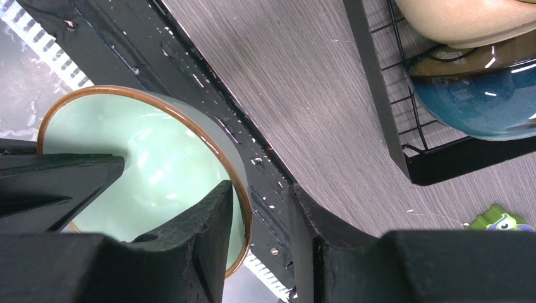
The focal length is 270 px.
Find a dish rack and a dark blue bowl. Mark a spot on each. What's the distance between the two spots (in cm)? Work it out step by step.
Dish rack: pixel (434, 154), depth ≈ 27.9 cm
Dark blue bowl: pixel (477, 95), depth ≈ 16.9 cm
Gap across the image ≈ 5.6 cm
Depth gap = 27.9 - 16.9 = 11.0 cm
Straight-line distance = √(gap across the image² + depth gap²) = √(5.6² + 11.0²) = 12.3 cm
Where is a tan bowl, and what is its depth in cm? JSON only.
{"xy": [464, 23], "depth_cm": 16.5}
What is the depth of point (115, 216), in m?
0.177
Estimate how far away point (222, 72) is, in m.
0.280
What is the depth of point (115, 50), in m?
0.271
